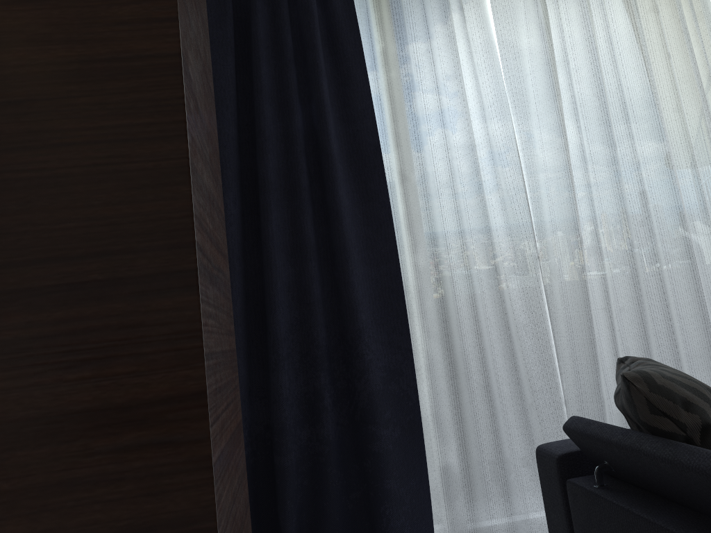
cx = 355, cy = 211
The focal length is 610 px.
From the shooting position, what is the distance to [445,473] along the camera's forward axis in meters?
2.39

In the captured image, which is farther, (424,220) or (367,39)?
(367,39)

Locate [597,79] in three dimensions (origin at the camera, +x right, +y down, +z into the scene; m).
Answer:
(1.07, -0.59, 2.72)

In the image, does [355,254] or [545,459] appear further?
[355,254]

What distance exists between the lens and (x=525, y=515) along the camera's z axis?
93.1 inches

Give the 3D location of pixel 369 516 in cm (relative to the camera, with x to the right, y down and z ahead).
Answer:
(5, 112, 225)

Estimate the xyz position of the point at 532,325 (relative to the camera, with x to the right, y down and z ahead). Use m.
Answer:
(0.72, 0.47, 2.50)

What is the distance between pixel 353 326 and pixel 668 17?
6.81 ft

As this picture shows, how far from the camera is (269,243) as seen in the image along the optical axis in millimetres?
2335

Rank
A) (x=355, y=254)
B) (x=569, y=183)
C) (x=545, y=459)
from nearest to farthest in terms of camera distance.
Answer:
(x=545, y=459) → (x=355, y=254) → (x=569, y=183)

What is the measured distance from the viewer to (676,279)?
8.65 feet

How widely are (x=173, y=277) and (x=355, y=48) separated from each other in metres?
2.03

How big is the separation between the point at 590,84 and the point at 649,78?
26 cm

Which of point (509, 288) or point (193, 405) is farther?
point (509, 288)

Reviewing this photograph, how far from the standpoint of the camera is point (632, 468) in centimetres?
147

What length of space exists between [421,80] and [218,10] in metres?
0.91

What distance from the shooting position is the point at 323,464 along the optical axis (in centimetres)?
223

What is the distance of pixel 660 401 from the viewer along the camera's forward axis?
4.54ft

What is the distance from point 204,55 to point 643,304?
2.15 meters

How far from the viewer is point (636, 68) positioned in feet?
9.15

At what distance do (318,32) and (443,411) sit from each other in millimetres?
1618

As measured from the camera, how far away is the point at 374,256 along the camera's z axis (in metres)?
2.44

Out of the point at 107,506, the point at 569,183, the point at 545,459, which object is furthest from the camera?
the point at 569,183
